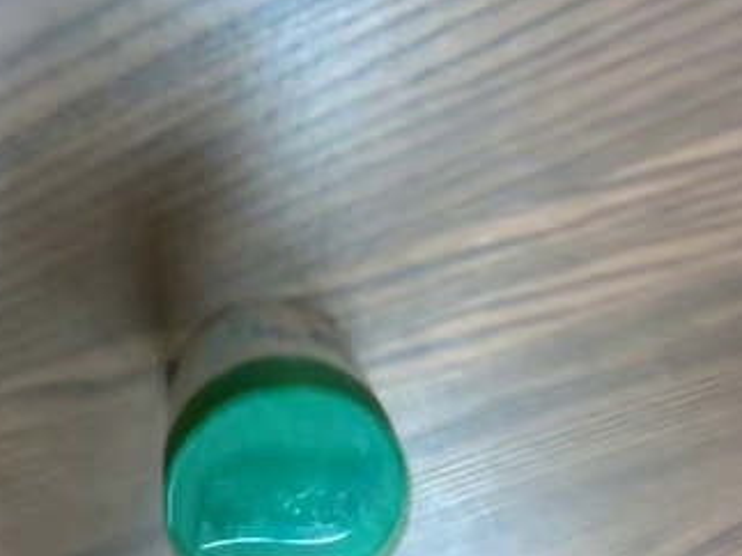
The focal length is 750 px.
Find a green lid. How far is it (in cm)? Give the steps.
Pixel: (288, 472)
Edge pixels: (166, 481), (405, 481)
Apparent size = 405 - 166 = 239 px
Physical size: about 6.2 cm
Depth = focal length * physical size / apparent size = 750 * 6.2 / 239 = 19.5 cm
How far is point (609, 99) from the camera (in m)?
0.263
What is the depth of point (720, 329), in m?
0.301
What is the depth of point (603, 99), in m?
0.263
